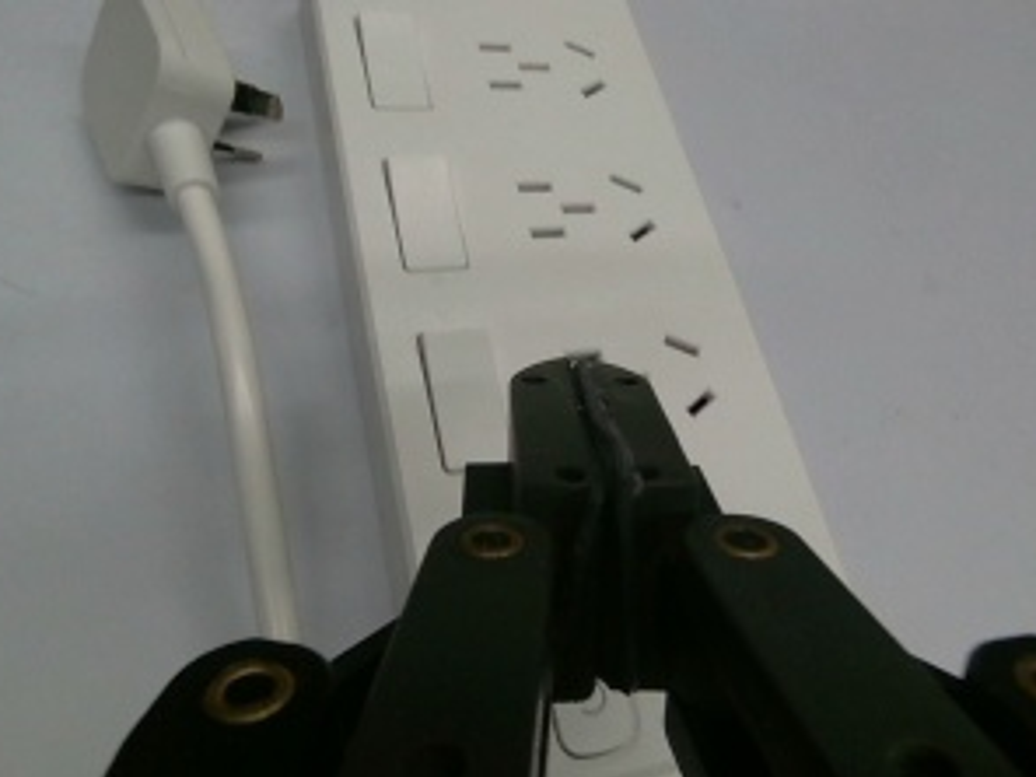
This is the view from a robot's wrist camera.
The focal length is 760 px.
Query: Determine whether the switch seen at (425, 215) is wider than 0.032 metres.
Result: no
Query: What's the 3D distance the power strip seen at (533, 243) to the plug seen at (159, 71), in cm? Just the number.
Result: 8
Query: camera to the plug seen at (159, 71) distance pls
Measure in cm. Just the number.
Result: 15
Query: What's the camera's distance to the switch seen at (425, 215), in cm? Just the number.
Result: 16
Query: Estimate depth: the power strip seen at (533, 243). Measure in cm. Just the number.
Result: 17
